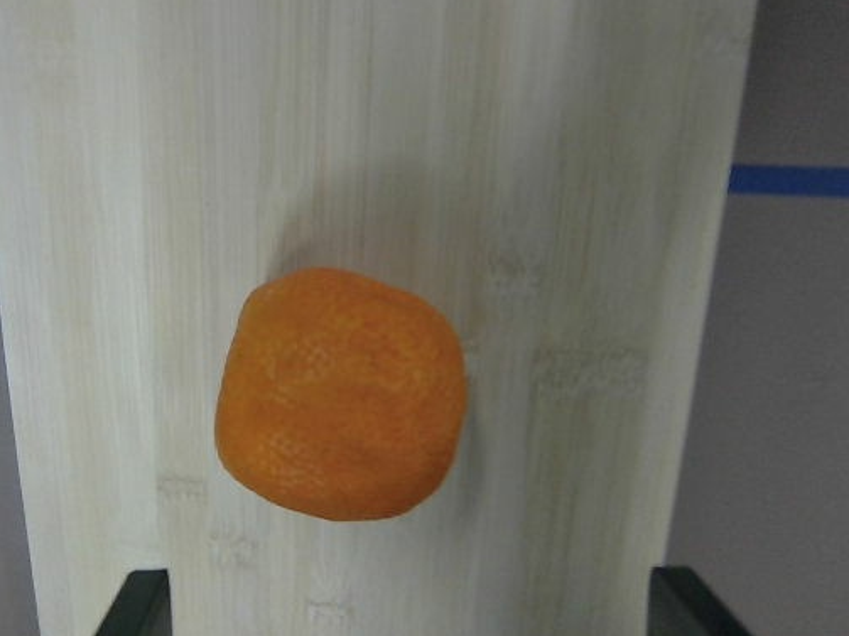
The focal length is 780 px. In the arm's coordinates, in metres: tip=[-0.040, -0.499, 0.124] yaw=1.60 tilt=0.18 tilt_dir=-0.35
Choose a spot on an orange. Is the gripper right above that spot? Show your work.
Orange: pixel (343, 385)
Going straight down, the gripper lands at: (402, 469)
Gap right in the picture ≈ -0.015 m
Gap up in the picture ≈ 0.023 m
Picture right, in the arm's axes = (cos(yaw), sin(yaw)) = (cos(1.60), sin(1.60)) = (-0.029, 1.000)
Picture up, in the arm's axes = (-sin(yaw), cos(yaw)) = (-1.000, -0.029)
Move = gap right × picture right + gap up × picture up = -0.015 × (-0.029, 1.000) + 0.023 × (-1.000, -0.029) = (-0.023, -0.016) m
Target = tip + move = (-0.040, -0.499) + (-0.023, -0.016) = (-0.063, -0.515) m
Length of the move = √((-0.023)² + (-0.016)²) = 0.028 m
Lined up (within 0.02 m)? 0.028 ≥ 0.02, so no
